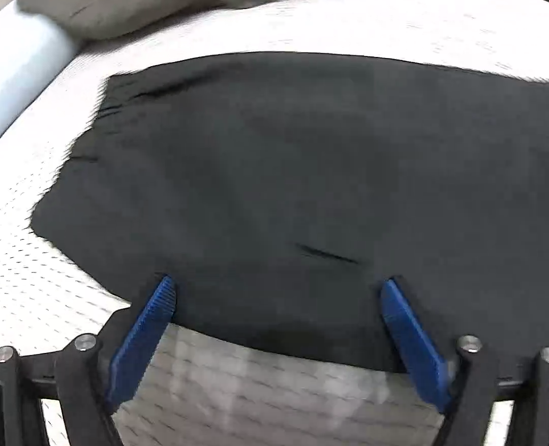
Under 130 millimeters from the camera, point (362, 78)?
Answer: No
Under 300 millimeters from the camera, point (52, 313)?
Answer: Yes
Under 400 millimeters from the camera, point (44, 195)?
Answer: Yes
